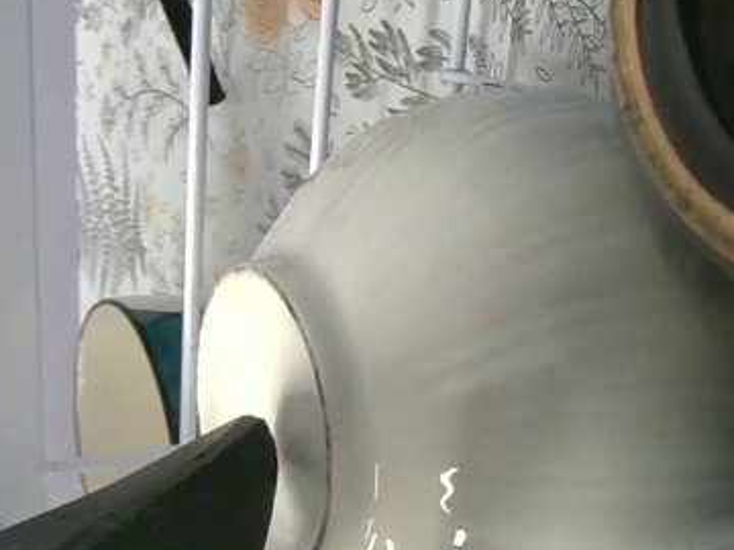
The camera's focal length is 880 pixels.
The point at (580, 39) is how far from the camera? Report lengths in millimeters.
Roughly 205 mm.

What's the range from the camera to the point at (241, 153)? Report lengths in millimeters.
I'd say 369 mm.

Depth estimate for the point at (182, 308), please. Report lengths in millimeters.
Depth: 308 mm.

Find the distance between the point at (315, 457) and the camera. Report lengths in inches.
Close to 5.1 in.

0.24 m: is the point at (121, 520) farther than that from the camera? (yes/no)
No

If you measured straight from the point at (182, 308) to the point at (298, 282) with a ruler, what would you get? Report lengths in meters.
It's about 0.181 m.

